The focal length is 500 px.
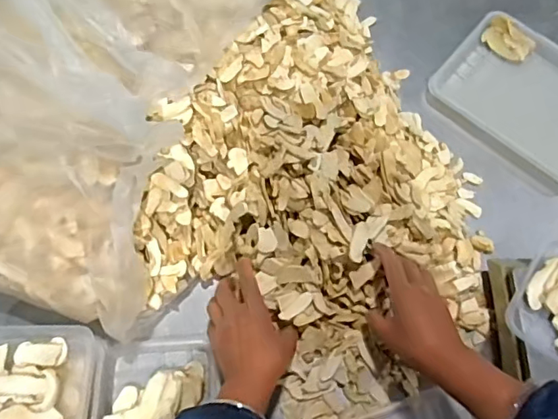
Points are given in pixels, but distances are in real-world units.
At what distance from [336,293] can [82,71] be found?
0.40 m

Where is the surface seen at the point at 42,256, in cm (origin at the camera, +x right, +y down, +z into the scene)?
(-26.5, 5.0, 58.9)

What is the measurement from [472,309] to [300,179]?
0.28 meters

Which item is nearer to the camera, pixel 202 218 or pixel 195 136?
pixel 195 136

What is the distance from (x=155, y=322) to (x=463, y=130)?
0.51m

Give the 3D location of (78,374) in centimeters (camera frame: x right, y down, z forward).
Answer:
(-21.2, 17.3, 56.8)

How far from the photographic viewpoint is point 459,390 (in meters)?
0.48

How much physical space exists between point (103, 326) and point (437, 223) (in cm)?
43.5

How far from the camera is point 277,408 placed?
630mm

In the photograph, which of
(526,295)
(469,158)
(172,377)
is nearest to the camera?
(526,295)

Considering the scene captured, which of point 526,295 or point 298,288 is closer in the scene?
point 526,295

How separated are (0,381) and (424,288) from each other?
458 millimetres

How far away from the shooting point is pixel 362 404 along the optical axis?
2.060 ft

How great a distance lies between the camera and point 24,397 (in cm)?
55.8

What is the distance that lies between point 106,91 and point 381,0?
1.788 feet

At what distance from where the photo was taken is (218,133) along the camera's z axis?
60.7 centimetres

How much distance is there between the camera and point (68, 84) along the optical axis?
0.53 m

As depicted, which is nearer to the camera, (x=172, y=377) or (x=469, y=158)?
(x=172, y=377)

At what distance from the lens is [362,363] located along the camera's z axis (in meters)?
0.63

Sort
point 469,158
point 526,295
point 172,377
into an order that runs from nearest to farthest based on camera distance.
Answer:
point 526,295 < point 172,377 < point 469,158

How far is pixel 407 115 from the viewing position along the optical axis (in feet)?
2.42

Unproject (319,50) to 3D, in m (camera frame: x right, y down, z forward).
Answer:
(0.056, -0.219, 0.670)

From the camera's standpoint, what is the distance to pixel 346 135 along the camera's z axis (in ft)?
2.10
